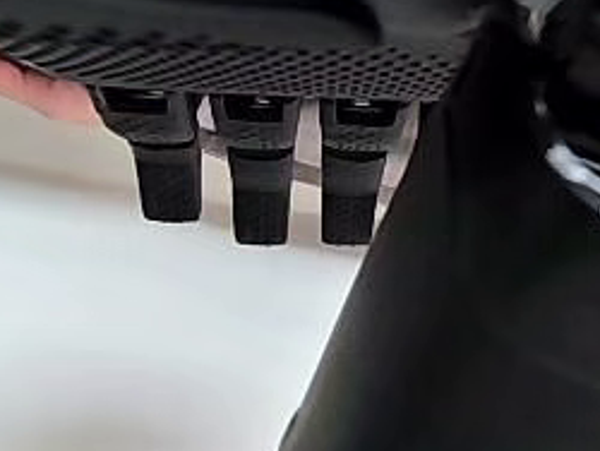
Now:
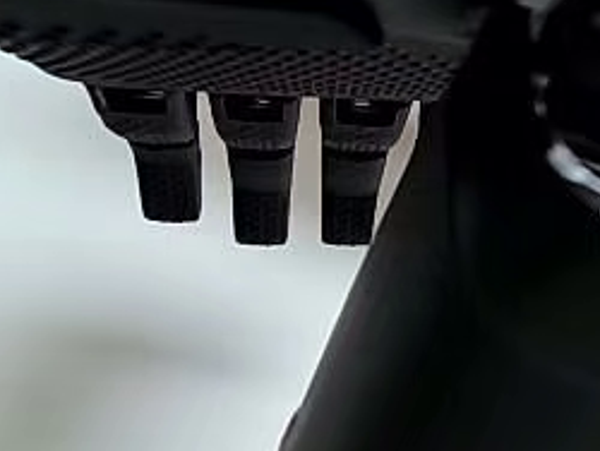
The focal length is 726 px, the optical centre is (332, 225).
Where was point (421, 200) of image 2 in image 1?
on the gripper
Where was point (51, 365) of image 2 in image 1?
out of view
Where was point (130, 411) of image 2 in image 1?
out of view
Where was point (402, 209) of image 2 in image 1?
on the gripper
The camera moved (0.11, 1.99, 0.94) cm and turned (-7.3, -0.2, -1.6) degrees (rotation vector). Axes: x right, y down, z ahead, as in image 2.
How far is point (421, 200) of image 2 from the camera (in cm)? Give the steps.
Match in image 1: it moves with the camera, so can't triangulate
Depth ≈ 7.6 cm
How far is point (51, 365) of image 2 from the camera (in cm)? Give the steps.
Match in image 1: out of view, so can't triangulate
Depth ≈ 29.1 cm
